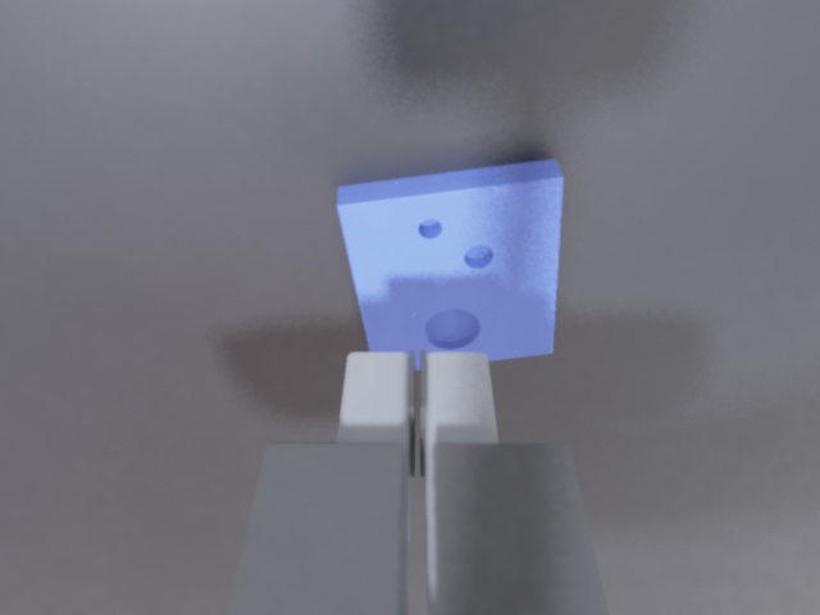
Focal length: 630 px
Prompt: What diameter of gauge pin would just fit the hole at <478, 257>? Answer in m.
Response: 0.008

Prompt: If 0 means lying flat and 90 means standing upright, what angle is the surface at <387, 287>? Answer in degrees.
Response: 0

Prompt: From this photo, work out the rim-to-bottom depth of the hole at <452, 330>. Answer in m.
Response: 0.003

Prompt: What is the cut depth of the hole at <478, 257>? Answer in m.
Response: 0.004

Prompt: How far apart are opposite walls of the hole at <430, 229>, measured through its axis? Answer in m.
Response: 0.006

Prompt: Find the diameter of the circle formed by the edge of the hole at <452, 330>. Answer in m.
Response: 0.017

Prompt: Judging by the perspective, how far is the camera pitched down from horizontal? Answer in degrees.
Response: 48

